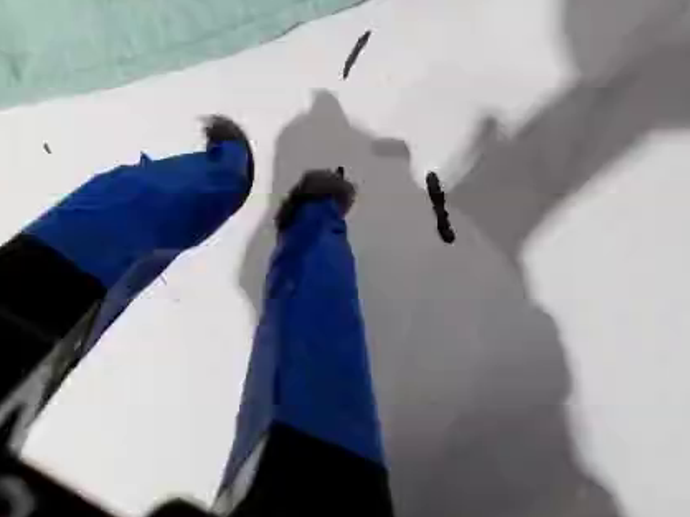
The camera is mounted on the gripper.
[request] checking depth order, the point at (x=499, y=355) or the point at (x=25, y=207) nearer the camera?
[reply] the point at (x=499, y=355)
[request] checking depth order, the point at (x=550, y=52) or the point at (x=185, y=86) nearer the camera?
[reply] the point at (x=550, y=52)
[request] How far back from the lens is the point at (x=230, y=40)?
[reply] ~8.0 inches
